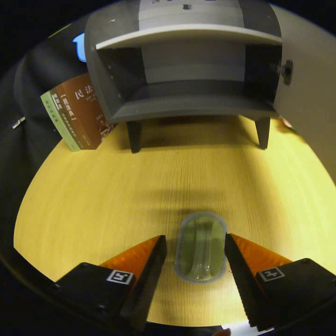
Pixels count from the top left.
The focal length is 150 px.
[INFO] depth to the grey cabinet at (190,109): 270 millimetres
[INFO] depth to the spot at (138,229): 252 millimetres
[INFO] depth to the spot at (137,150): 398 millimetres
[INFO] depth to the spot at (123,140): 457 millimetres
